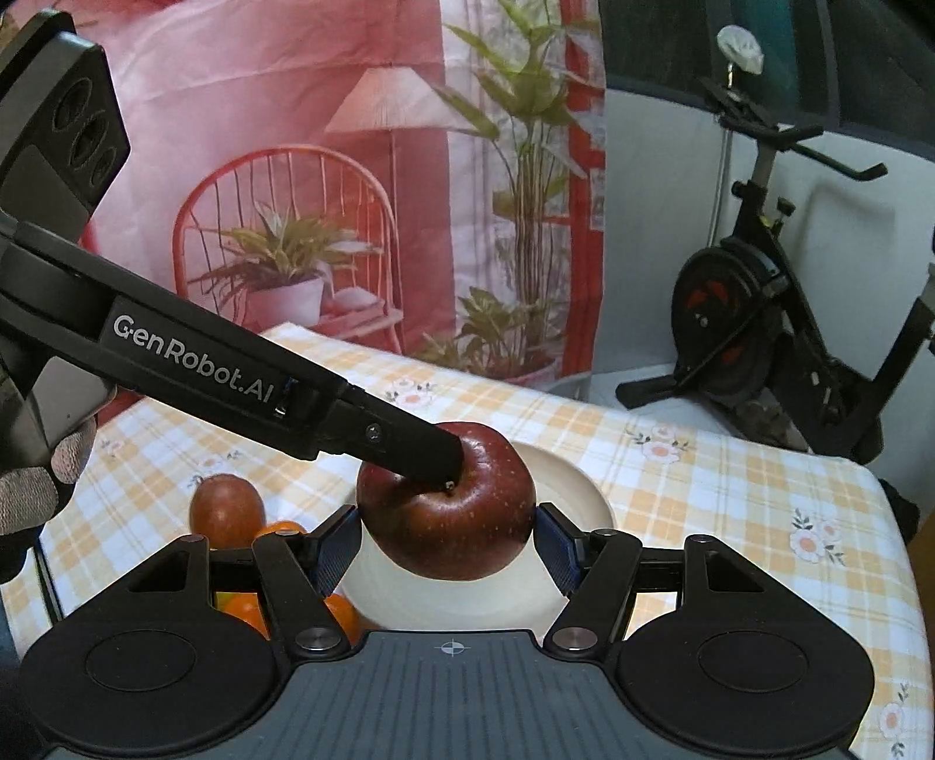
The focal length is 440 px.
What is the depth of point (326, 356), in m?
0.594
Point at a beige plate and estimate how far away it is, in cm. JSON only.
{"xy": [520, 594], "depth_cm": 26.2}
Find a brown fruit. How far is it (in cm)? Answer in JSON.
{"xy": [225, 510], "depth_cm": 27.2}
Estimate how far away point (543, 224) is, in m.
0.855
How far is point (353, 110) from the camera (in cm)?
60.4
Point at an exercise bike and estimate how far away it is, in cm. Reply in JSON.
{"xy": [745, 328], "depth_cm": 99.6}
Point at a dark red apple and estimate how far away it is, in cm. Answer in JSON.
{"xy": [468, 531], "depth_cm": 12.3}
